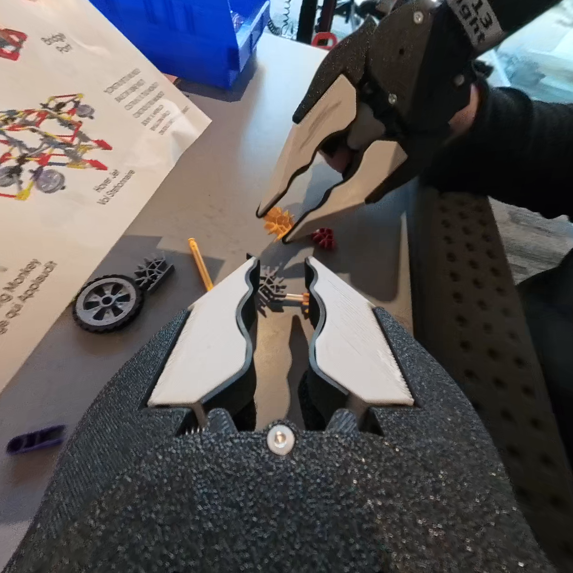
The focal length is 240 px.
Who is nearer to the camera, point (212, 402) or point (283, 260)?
point (212, 402)
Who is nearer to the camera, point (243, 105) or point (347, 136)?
point (347, 136)
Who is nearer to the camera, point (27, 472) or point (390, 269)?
point (27, 472)
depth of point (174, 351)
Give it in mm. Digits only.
76
